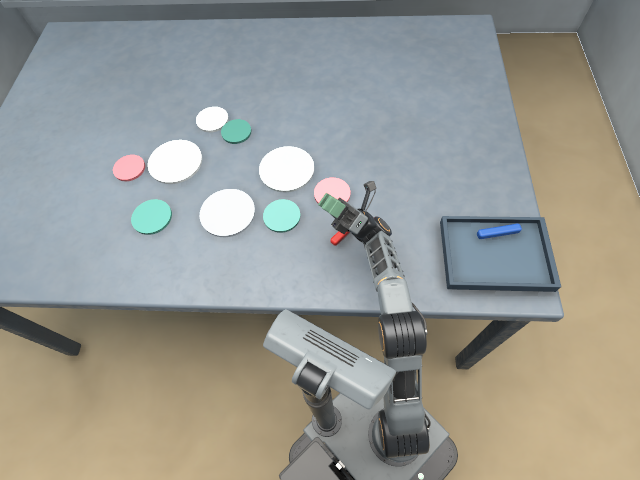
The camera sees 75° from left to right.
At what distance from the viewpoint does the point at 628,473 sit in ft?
5.56

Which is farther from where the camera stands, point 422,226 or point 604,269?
point 604,269

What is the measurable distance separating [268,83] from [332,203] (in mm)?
825

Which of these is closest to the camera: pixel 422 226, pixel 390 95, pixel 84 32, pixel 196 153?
pixel 422 226

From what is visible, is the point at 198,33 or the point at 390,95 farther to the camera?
the point at 198,33

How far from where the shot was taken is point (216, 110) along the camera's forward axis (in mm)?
1581

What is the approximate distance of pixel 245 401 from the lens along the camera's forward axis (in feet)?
6.22

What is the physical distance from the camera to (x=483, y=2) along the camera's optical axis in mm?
2819

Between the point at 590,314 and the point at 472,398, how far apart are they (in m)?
0.73

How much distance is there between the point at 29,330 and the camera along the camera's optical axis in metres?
1.71

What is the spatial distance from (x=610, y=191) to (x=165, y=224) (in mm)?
2347

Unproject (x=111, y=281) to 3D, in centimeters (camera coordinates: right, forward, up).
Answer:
(-63.5, 127.4, -12.6)

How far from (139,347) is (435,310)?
1516mm

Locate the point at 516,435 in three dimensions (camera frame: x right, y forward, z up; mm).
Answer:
(836, 1779, -832)

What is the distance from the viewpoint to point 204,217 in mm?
1355

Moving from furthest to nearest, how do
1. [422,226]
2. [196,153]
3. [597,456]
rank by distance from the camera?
[597,456], [196,153], [422,226]

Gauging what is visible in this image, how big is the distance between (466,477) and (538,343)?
0.69m

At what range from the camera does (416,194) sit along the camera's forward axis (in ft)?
4.50

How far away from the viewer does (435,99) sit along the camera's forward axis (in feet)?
5.15

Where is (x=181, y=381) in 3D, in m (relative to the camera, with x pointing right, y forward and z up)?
(-0.647, 1.953, -0.661)

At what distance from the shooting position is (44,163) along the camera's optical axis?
151.2cm

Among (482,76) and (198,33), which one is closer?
(482,76)

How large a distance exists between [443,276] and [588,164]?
1.78 m
